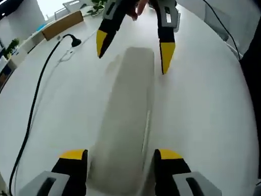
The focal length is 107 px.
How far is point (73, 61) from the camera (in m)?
0.250
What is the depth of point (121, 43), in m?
0.261
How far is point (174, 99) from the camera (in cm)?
15.3
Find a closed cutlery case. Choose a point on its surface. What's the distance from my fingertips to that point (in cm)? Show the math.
Where the fingertips would meet: pixel (123, 142), depth ~ 12.4 cm
Closed cutlery case: pixel (124, 125), depth ~ 14.2 cm
Forward = object depth - fingertip depth = 14.2 - 12.4 = 1.8 cm
Right of the fingertips ~ 0.1 cm
Down from the fingertips ~ -1.7 cm
Distance = sqrt(forward**2 + right**2 + down**2) = sqrt(1.8**2 + 0.1**2 + (-1.7)**2) = 2.5 cm
